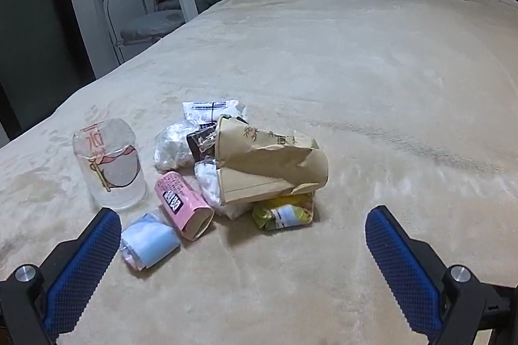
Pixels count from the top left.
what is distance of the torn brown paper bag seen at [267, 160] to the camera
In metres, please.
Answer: Approximately 0.221 metres
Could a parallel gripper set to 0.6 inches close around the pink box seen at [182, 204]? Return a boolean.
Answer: False
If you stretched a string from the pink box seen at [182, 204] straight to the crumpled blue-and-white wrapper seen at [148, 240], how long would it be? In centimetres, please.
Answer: Approximately 4.2 centimetres
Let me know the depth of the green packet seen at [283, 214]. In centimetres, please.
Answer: Approximately 23.5 centimetres
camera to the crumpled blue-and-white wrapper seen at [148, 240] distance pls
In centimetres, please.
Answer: Approximately 22.7 centimetres
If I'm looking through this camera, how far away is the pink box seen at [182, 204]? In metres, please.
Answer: Approximately 0.244 metres
